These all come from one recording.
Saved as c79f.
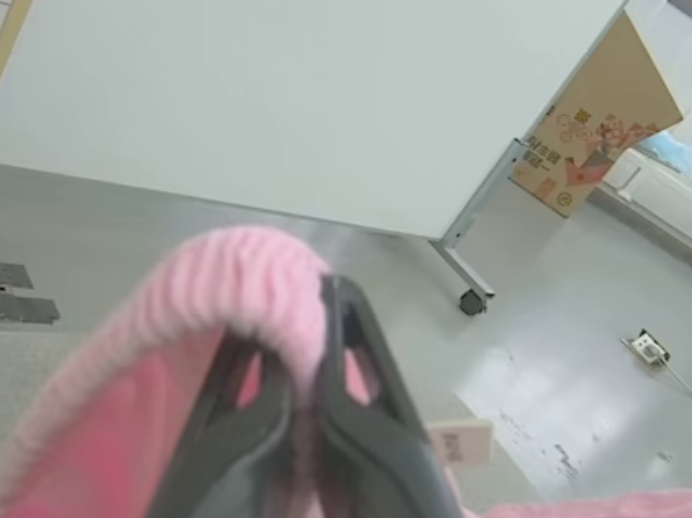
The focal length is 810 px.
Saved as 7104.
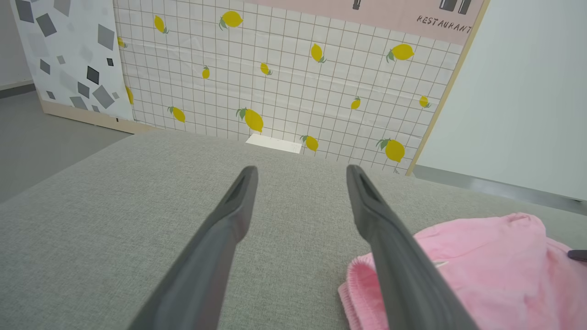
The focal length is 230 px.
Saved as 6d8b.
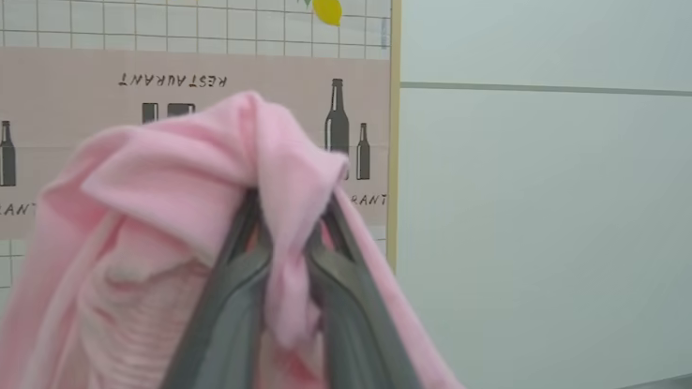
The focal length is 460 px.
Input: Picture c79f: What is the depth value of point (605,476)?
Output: 5.1 feet
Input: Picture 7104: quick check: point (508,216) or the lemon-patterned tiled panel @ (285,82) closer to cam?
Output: Point (508,216)
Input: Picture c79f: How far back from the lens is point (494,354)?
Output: 5.7 feet
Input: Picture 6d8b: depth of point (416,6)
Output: 3.2 feet
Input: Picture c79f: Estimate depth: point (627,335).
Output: 7.4 feet
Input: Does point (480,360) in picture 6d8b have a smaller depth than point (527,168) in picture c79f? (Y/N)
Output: Y
